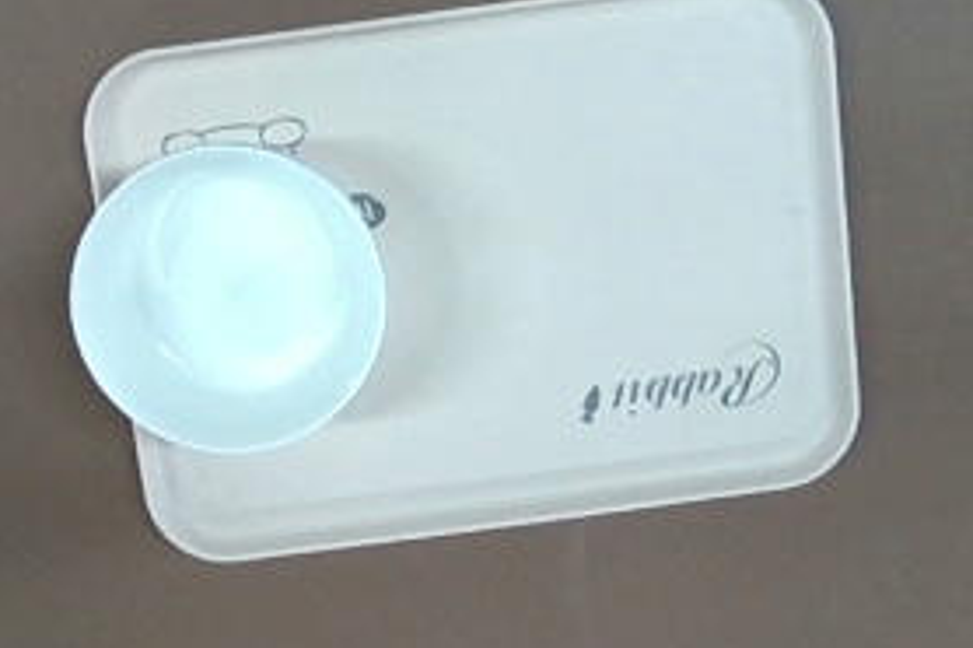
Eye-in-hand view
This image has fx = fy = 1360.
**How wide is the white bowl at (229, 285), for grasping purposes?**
Approx. 11.9 cm

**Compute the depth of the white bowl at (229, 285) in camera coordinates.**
Approx. 55.4 cm

